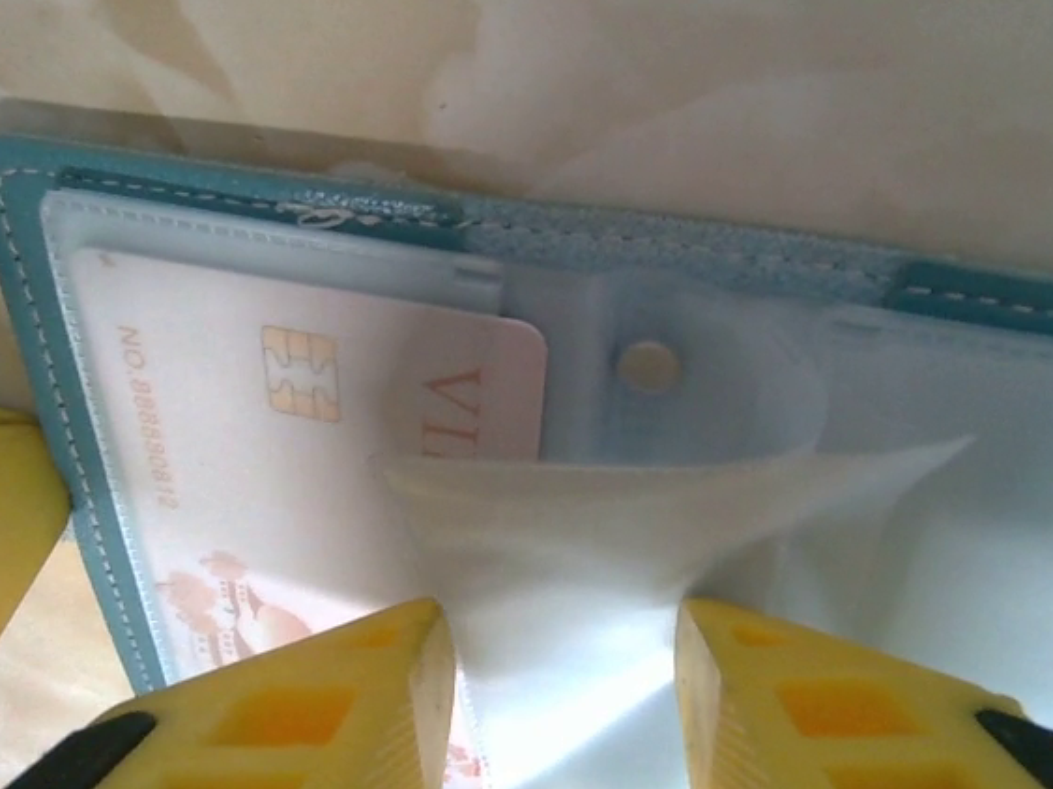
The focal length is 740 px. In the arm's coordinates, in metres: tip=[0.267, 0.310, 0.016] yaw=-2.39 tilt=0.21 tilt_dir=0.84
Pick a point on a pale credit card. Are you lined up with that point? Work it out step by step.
Pale credit card: pixel (283, 460)
Where the gripper would land: (569, 629)
Gap right in the image ≈ -0.037 m
Gap up in the image ≈ 0.021 m
Image right, in the arm's axes = (cos(yaw), sin(yaw)) = (cos(-2.39), sin(-2.39)) = (-0.731, -0.683)
Image up, in the arm's axes = (-sin(yaw), cos(yaw)) = (0.683, -0.731)
Move = gap right * image right + gap up * image up = -0.037 * (-0.731, -0.683) + 0.021 * (0.683, -0.731) = (0.041, 0.010) m
Goal = tip + move = (0.267, 0.310) + (0.041, 0.010) = (0.308, 0.320) m
Distance to move = sqrt(0.041^2 + 0.010^2) = 0.042 m
Lined up (within 0.02 m)? 0.042 >= 0.02, so no
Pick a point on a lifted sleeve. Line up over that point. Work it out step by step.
Lifted sleeve: pixel (677, 477)
Where the gripper would land: (569, 629)
Gap right in the image ≈ 0.011 m
Gap up in the image ≈ 0.025 m
Image right, in the arm's axes = (cos(yaw), sin(yaw)) = (cos(-2.39), sin(-2.39)) = (-0.731, -0.683)
Image up, in the arm's axes = (-sin(yaw), cos(yaw)) = (0.683, -0.731)
Move = gap right * image right + gap up * image up = 0.011 * (-0.731, -0.683) + 0.025 * (0.683, -0.731) = (0.009, -0.026) m
Goal = tip + move = (0.267, 0.310) + (0.009, -0.026) = (0.276, 0.284) m
Distance to move = sqrt(0.009^2 + (-0.026)^2) = 0.028 m
Lined up before the move (within 0.02 m)? 0.028 >= 0.02, so no
